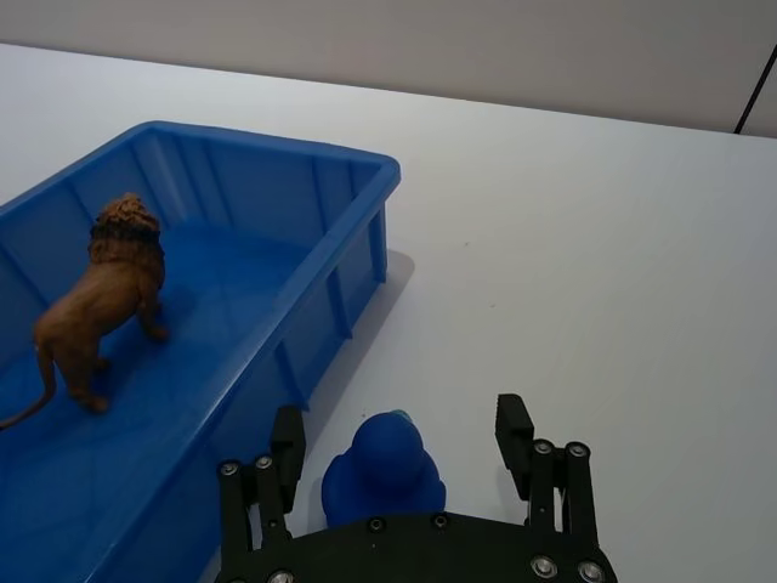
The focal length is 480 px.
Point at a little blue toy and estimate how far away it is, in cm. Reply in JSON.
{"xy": [384, 475], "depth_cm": 16.6}
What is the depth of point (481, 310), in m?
0.277
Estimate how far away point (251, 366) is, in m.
0.171
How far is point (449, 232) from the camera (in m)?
0.327
